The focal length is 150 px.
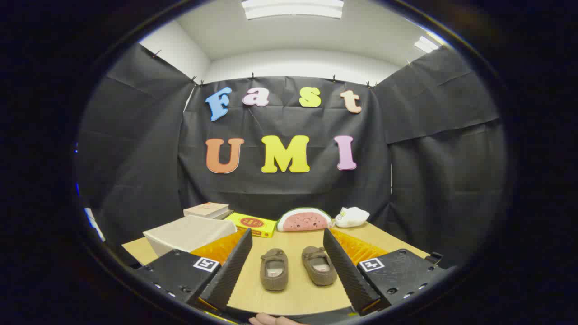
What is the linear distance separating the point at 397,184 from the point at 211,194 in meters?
1.513

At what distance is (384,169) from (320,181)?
57.2 centimetres

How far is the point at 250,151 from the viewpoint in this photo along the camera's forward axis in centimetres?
107.9

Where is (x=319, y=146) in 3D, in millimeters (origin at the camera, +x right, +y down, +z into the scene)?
(203, -167, 1093)

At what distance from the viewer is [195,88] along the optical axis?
1068 mm

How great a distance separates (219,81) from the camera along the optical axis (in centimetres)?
111.5

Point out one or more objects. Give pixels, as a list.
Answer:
- wooden table [289,295]

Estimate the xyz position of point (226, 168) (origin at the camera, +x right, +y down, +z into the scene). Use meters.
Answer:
(-0.515, 0.027, 1.049)

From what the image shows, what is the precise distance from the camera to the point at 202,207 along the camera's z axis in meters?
0.712

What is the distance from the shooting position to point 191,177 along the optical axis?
976 mm

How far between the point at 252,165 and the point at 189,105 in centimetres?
98.9

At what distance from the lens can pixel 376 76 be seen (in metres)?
1.179

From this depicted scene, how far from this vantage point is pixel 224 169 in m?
1.046

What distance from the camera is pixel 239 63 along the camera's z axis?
1.176 metres

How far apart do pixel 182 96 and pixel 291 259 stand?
167.1cm
